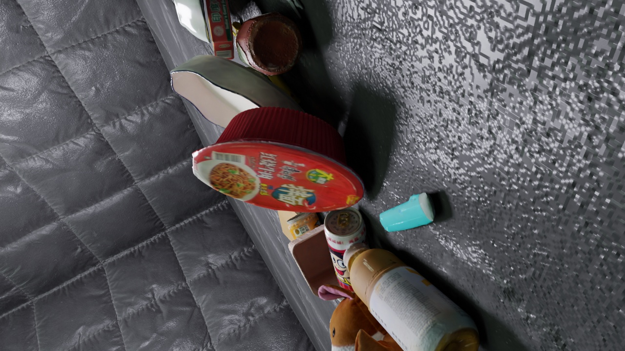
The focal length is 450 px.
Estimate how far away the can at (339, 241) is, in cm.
60.9
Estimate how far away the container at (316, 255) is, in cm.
72.5
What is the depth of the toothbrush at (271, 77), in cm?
62.3
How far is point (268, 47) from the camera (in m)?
0.493
